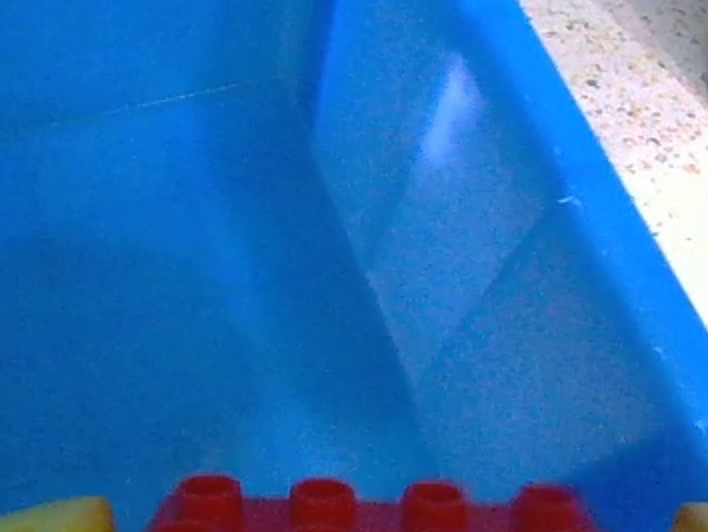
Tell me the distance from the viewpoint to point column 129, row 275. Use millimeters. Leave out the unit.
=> 221
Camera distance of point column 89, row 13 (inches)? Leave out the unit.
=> 7.9
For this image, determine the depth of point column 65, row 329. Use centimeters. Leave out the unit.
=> 21.2
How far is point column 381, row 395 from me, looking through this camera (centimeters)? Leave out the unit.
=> 21.5
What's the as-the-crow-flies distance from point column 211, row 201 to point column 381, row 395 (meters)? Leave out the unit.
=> 0.077
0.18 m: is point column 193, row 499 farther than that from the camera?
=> no
